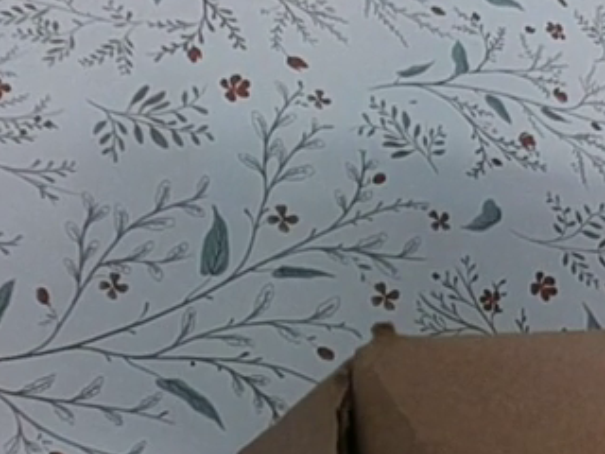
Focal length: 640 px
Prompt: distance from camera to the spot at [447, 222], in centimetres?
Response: 33.5 centimetres

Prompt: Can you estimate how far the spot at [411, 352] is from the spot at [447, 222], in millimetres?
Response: 255 millimetres

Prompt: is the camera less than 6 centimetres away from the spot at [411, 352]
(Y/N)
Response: N

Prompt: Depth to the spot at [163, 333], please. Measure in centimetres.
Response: 28.1 centimetres

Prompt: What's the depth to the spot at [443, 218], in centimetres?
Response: 33.5 centimetres

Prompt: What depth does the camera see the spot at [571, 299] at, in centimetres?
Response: 33.3 centimetres

